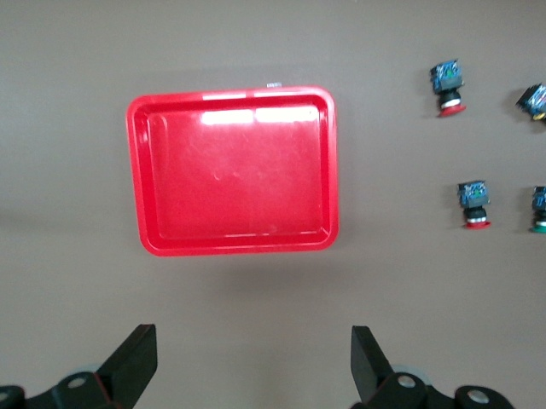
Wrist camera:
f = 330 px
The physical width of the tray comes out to 33.2 cm.
